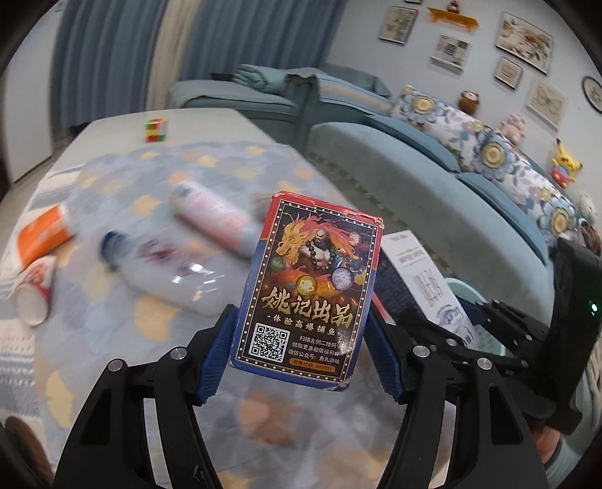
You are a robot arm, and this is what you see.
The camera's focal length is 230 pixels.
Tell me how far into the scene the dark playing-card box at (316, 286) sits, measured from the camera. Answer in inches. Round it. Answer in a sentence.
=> Relative to the camera, the dark playing-card box at (316, 286) sits at a depth of 4 inches.
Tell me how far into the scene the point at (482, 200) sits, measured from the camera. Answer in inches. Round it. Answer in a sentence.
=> Relative to the camera, the point at (482, 200) sits at a depth of 33 inches.
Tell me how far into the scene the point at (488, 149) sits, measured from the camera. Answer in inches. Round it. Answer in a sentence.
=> Relative to the camera, the point at (488, 149) sits at a depth of 37 inches.
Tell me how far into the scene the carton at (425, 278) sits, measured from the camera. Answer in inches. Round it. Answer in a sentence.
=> Relative to the camera, the carton at (425, 278) sits at a depth of 7 inches.
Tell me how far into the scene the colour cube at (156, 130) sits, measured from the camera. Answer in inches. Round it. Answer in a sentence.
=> Relative to the camera, the colour cube at (156, 130) sits at a depth of 19 inches.
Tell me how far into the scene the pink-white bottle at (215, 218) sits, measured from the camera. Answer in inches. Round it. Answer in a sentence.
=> Relative to the camera, the pink-white bottle at (215, 218) sits at a depth of 10 inches.
